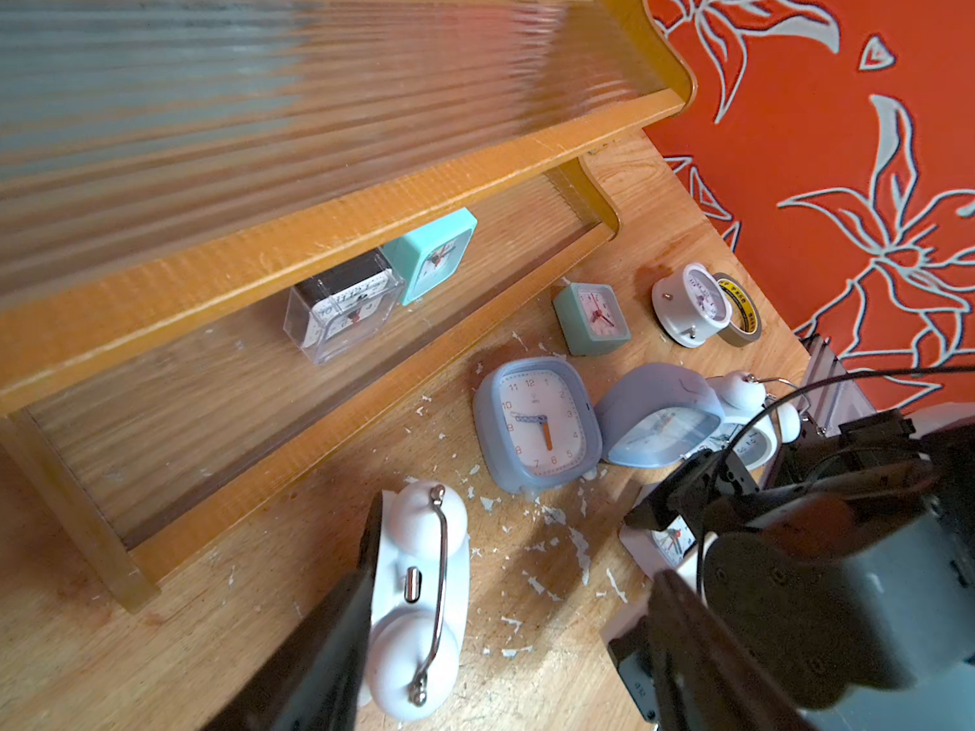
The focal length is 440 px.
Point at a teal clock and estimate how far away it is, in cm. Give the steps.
Location: (586, 303)
Edge pixels: (579, 283), (603, 353)
Apparent span = √((603 - 579)² + (353 - 283)²) = 74 px
Actual span ≈ 6.8 cm
Distance from the camera = focal length × actual span / apparent span = 440 × 6.8 / 74 = 40.4 cm
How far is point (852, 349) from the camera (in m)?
0.725
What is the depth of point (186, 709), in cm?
19.9
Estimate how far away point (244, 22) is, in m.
0.180
